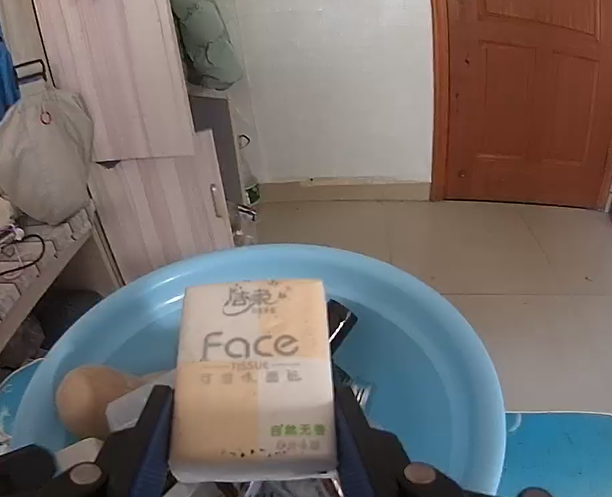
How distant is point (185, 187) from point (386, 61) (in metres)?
0.846

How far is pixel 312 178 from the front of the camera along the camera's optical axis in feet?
5.323

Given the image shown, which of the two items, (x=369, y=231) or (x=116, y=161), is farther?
(x=369, y=231)

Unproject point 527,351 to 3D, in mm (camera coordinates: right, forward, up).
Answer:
(584, 939, -250)

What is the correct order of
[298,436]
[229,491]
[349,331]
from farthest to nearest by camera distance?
[349,331]
[229,491]
[298,436]

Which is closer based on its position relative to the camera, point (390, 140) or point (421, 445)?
point (421, 445)

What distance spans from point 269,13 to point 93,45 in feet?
2.441

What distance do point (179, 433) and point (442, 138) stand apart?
60.55 inches

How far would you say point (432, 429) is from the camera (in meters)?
0.194

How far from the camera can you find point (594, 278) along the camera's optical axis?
1.145 meters

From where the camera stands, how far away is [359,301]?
0.854ft

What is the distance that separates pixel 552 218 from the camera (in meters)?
1.444

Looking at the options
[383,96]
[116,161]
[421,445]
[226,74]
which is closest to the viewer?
[421,445]

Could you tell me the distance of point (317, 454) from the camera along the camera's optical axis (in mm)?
96

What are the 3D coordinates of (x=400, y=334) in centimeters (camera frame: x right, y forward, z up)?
(5.8, 24.1, -5.1)

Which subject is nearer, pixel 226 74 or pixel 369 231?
pixel 226 74

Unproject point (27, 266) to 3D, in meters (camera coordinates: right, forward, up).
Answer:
(-0.545, 0.676, -0.025)

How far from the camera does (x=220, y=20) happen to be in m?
1.007

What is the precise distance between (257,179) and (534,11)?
50.51 inches

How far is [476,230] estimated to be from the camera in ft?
4.574

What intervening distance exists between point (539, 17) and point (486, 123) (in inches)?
18.83

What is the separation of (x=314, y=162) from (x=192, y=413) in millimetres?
1526

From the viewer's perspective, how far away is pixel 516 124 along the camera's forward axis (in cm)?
137.3
